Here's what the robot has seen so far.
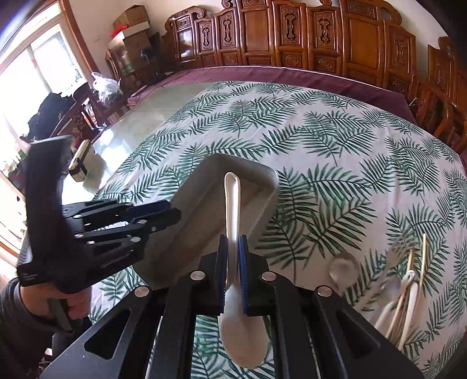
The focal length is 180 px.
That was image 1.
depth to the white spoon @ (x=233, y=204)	142 mm.
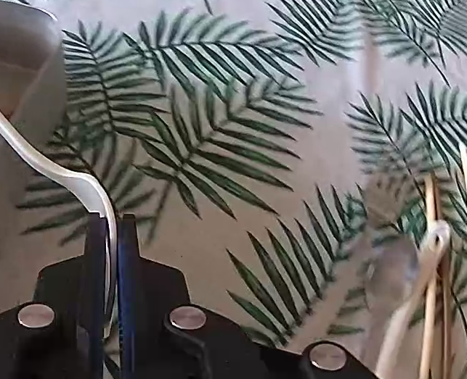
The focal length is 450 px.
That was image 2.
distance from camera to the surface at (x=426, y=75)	339 mm.
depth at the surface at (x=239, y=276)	225 mm.
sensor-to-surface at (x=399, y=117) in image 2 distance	306 mm.
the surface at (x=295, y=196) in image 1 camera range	263 mm.
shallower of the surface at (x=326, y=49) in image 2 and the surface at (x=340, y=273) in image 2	The surface at (x=340, y=273) in image 2.
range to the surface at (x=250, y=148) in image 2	265 mm.
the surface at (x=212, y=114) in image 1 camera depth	454 mm.
